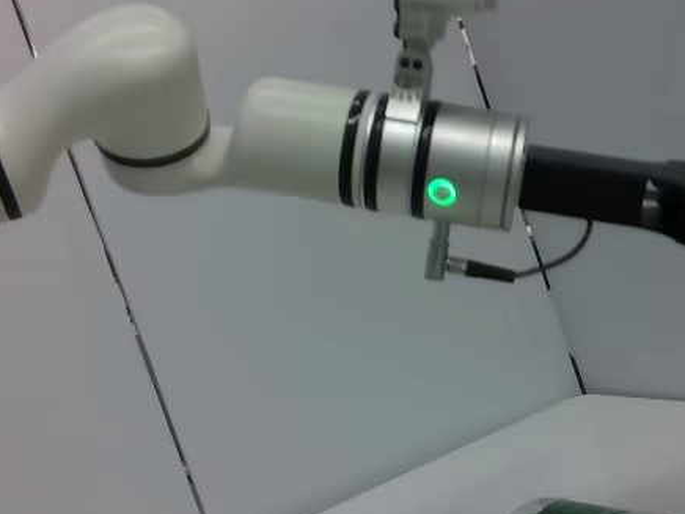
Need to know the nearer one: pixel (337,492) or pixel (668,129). Pixel (668,129)
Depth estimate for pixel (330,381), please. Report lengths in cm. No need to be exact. 91 cm
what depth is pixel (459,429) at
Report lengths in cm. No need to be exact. 94 cm
